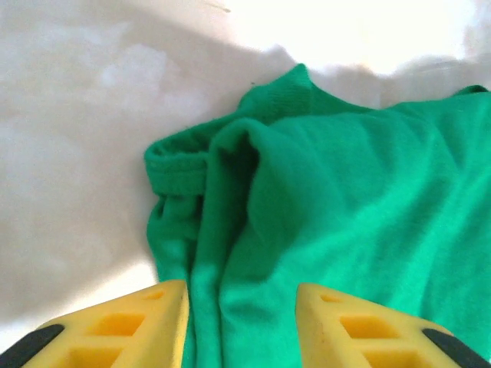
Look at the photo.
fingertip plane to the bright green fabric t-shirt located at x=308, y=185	0.4 inches
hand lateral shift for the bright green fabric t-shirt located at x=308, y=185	Right: 0.7 inches
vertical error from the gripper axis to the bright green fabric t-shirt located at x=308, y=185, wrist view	Up: 1.3 inches
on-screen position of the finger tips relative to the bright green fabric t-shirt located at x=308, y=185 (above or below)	Below
